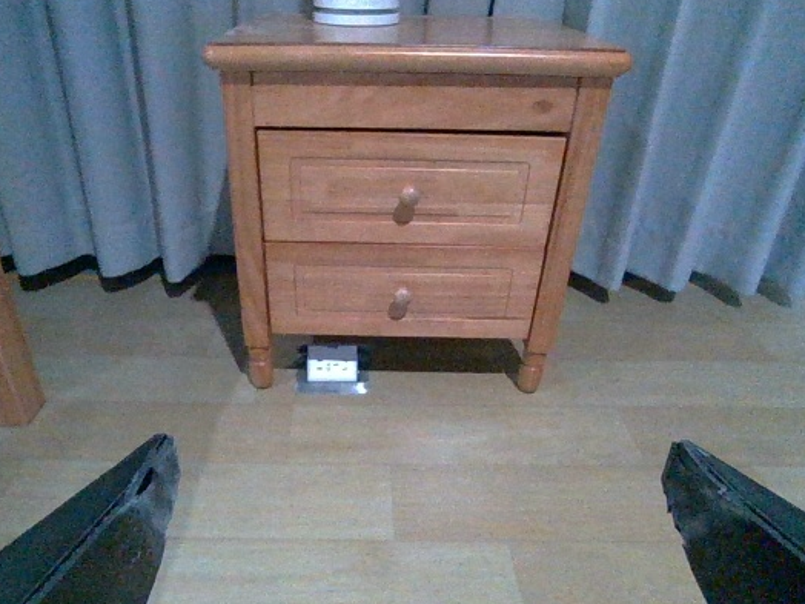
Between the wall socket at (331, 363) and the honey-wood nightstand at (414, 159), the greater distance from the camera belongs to the wall socket.
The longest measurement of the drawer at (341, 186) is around 0.360m.
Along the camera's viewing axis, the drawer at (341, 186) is 0.750m out.
